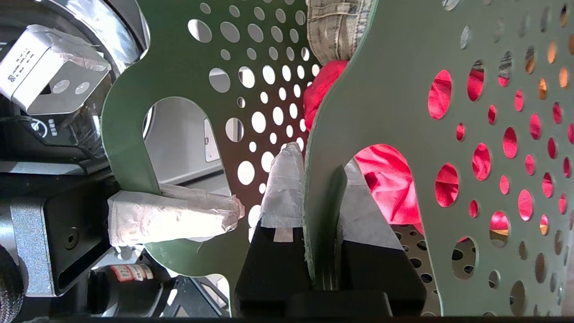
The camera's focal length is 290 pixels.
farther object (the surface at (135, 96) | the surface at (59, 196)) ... The surface at (135, 96).
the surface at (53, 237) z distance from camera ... 138 mm.
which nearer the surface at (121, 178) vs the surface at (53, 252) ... The surface at (53, 252).
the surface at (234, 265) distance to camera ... 207 mm.
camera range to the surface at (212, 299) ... 536 mm.
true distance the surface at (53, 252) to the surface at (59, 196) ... 27 mm.
